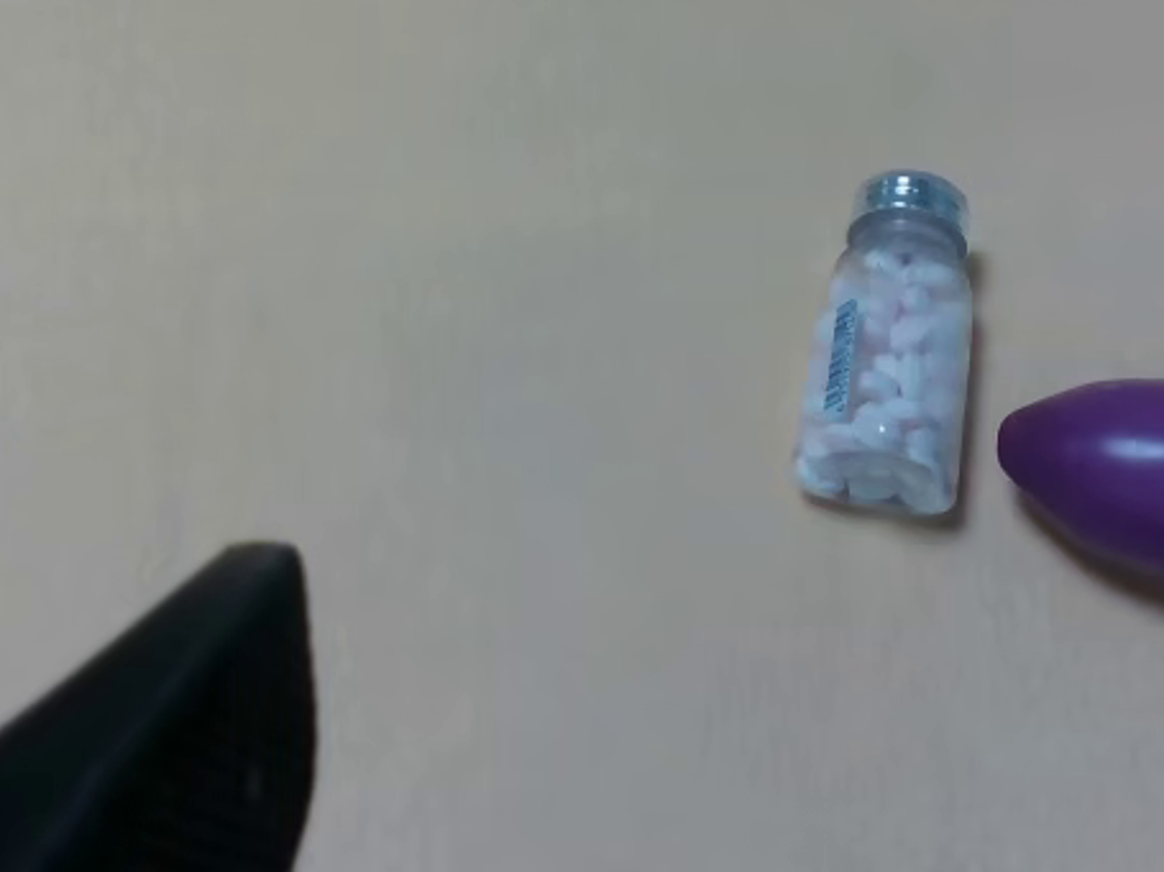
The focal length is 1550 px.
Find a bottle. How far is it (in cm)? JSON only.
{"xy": [881, 425], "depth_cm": 35.6}
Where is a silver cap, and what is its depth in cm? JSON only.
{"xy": [909, 193], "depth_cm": 38.6}
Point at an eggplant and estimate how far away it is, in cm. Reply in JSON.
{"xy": [1149, 474], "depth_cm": 33.6}
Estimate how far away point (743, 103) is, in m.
0.434
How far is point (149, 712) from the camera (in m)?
0.092
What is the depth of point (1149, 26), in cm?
45.3
